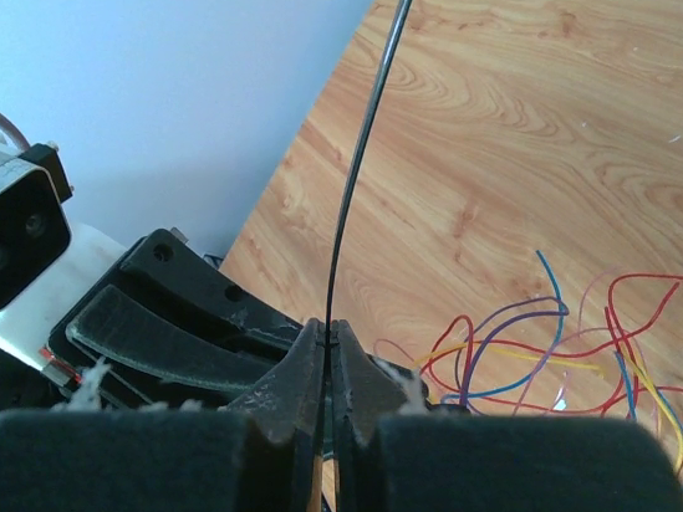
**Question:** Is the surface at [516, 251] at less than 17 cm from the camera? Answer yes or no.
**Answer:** No

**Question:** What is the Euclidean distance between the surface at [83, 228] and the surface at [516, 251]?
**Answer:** Approx. 31 cm

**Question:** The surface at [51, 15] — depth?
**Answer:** Approx. 51 cm

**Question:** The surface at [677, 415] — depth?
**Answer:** Approx. 28 cm

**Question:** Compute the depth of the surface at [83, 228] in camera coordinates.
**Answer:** Approx. 19 cm

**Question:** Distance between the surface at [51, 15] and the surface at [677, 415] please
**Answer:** Approx. 65 cm

